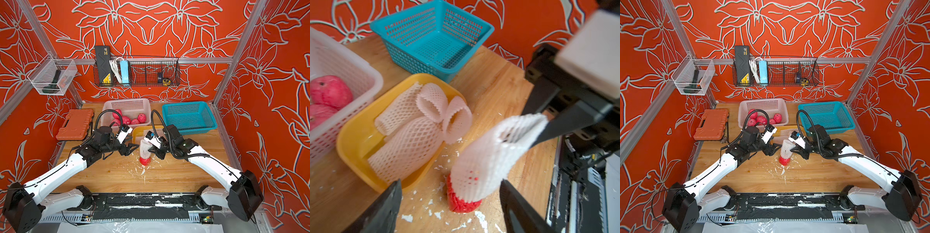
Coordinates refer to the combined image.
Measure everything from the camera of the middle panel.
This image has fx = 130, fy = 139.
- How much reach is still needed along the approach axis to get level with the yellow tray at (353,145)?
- around 13.0 centimeters
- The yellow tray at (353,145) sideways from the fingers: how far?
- 18.3 centimeters to the left
